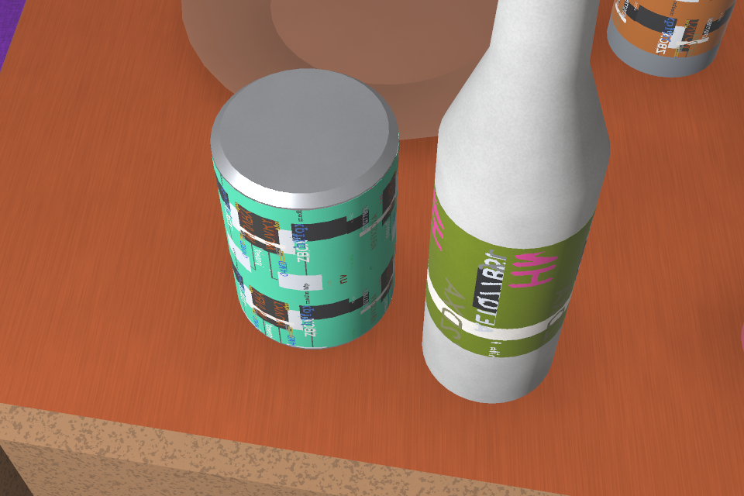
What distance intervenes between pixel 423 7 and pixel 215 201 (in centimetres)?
17.9

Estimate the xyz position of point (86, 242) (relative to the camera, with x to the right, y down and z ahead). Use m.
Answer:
(-0.140, -0.003, 0.506)

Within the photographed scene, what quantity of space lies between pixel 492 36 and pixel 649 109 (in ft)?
0.864

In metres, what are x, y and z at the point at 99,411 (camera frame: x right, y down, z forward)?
(-0.119, 0.072, 0.451)

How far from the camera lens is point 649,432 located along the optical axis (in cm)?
44.6

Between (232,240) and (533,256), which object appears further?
(232,240)

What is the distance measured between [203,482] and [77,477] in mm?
45

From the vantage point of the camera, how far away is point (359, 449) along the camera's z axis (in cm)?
44.1

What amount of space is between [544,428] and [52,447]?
0.219 metres

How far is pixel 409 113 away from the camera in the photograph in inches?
21.30

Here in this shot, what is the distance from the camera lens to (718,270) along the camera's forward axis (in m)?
0.496

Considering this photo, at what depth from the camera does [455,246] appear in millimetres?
377

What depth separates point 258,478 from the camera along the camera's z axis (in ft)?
1.001

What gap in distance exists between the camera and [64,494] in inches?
13.43

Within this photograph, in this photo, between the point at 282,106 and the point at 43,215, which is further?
the point at 43,215

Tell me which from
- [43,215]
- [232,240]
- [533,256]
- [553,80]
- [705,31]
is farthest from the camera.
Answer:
[705,31]

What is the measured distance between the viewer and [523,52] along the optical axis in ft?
1.014
